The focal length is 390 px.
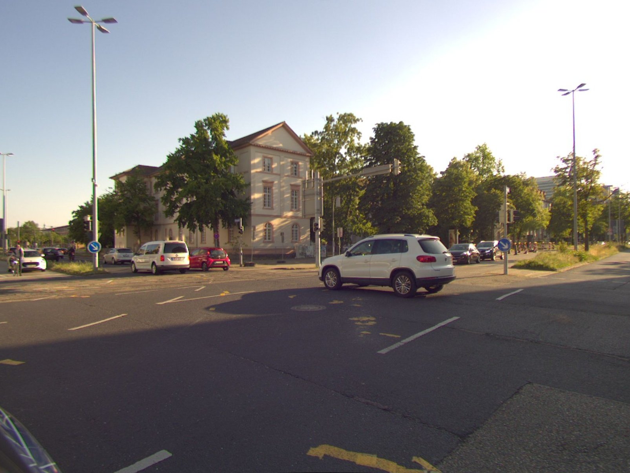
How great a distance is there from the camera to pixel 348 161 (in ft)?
189

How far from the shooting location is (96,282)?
56.2ft

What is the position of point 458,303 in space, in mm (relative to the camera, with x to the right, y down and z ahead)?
(3409, 1543, 9186)

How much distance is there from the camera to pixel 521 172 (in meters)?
77.9

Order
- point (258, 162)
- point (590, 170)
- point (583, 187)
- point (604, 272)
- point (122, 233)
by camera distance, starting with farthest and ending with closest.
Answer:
point (122, 233) → point (258, 162) → point (583, 187) → point (590, 170) → point (604, 272)

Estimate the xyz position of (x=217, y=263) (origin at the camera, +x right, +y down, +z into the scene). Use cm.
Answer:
(-579, 154, 2362)

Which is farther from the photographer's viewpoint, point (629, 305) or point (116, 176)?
point (116, 176)

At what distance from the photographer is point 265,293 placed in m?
11.4

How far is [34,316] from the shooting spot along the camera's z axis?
8.25 meters

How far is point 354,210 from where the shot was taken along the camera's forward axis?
52.2 meters

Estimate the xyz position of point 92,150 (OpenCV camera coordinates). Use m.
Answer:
(-12.51, -4.68, 22.49)

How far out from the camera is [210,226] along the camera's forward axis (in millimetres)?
44778

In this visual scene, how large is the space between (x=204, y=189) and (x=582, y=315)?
34.9 m

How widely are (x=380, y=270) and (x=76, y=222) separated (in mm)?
79889

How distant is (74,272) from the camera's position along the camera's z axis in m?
23.2

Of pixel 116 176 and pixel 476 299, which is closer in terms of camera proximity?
pixel 476 299

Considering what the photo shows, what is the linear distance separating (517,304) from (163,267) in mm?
17023

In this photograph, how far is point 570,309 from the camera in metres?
8.20

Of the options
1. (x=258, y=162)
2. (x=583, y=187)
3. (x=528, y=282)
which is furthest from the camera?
(x=258, y=162)

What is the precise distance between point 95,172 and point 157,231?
42231 millimetres

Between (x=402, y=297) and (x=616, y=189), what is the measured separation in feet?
118

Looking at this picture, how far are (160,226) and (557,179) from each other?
5382 cm

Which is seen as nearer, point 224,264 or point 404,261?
point 404,261
